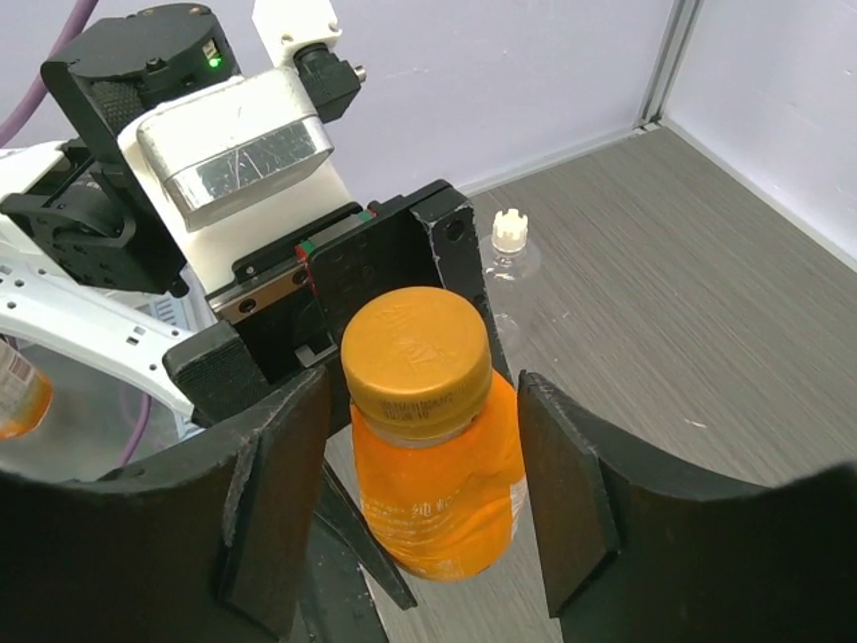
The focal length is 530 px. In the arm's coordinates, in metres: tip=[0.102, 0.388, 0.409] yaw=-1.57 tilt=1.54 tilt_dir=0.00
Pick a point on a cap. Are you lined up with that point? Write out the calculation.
Cap: pixel (418, 369)
Going straight down, the gripper lands at: (420, 384)
Offset right in the image ~ 0.001 m
Offset up in the image ~ -0.012 m, after correcting for the viewing angle (in raw pixels, the point is above the landing spot)
Image right, in the arm's axes = (cos(yaw), sin(yaw)) = (cos(-1.57), sin(-1.57)) = (0.001, -1.000)
Image up, in the arm's axes = (-sin(yaw), cos(yaw)) = (1.000, 0.001)
Move = offset right * image right + offset up * image up = 0.001 * (0.001, -1.000) + (-0.012) * (1.000, 0.001) = (-0.012, -0.001) m
New position = tip + move = (0.102, 0.388) + (-0.012, -0.001) = (0.090, 0.387) m
Length of the move = sqrt((-0.012)**2 + (-0.001)**2) = 0.012 m
Lined up (within 0.02 m)? 0.012 < 0.02, so yes
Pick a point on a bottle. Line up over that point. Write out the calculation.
Bottle: pixel (438, 461)
Going straight down, the gripper lands at: (420, 384)
Offset right in the image ~ 0.005 m
Offset up in the image ~ -0.022 m
Image right, in the arm's axes = (cos(yaw), sin(yaw)) = (cos(-1.57), sin(-1.57)) = (0.001, -1.000)
Image up, in the arm's axes = (-sin(yaw), cos(yaw)) = (1.000, 0.001)
Move = offset right * image right + offset up * image up = 0.005 * (0.001, -1.000) + (-0.022) * (1.000, 0.001) = (-0.022, -0.005) m
New position = tip + move = (0.102, 0.388) + (-0.022, -0.005) = (0.080, 0.383) m
Length of the move = sqrt((-0.022)**2 + (-0.005)**2) = 0.023 m
Lined up before moving (within 0.02 m)? 0.023 >= 0.02, so no
